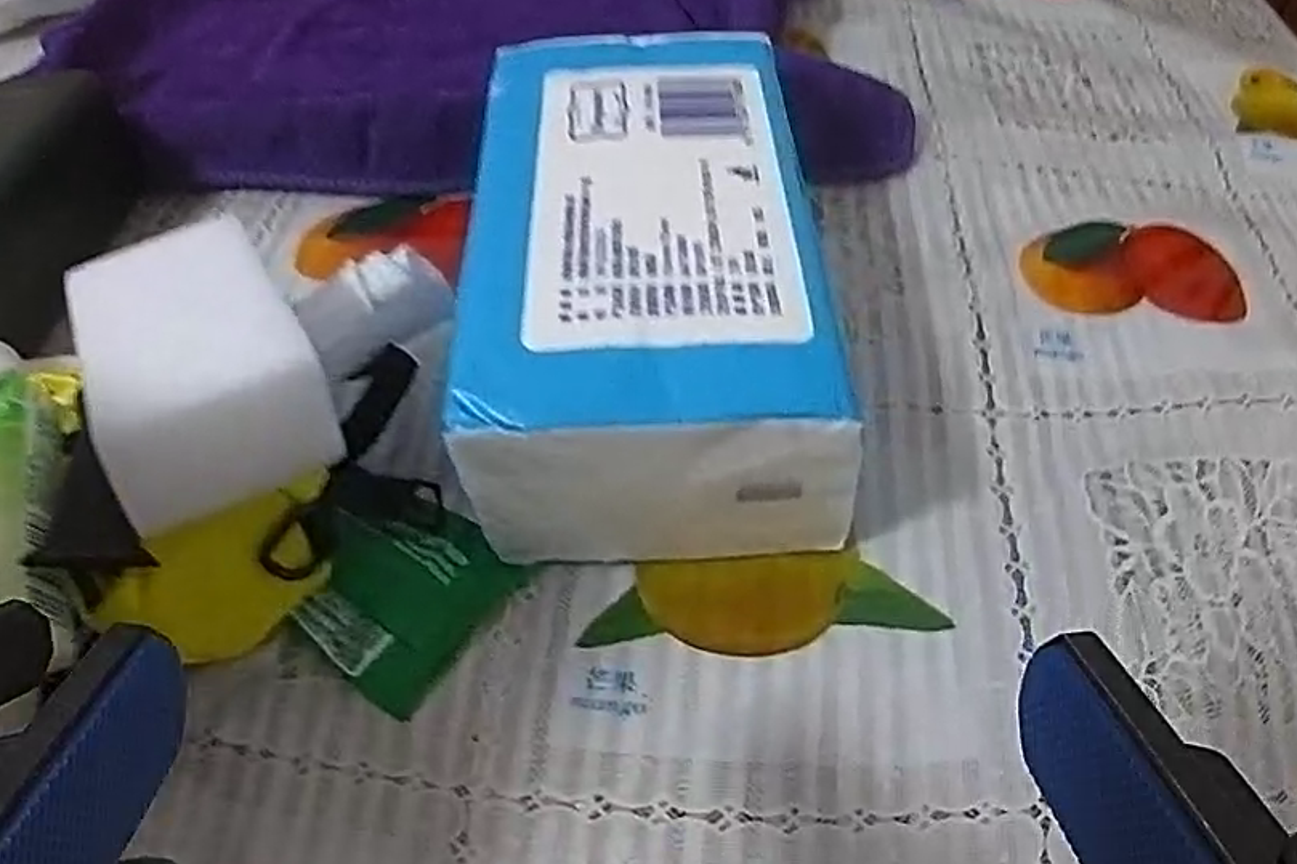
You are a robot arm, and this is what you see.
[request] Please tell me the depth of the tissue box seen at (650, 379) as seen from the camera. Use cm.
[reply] roughly 20.6 centimetres
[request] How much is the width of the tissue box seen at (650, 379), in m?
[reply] roughly 0.084 metres
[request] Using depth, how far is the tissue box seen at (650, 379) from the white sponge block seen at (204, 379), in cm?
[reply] roughly 9.3 centimetres
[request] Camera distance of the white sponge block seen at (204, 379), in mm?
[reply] roughly 190 millimetres
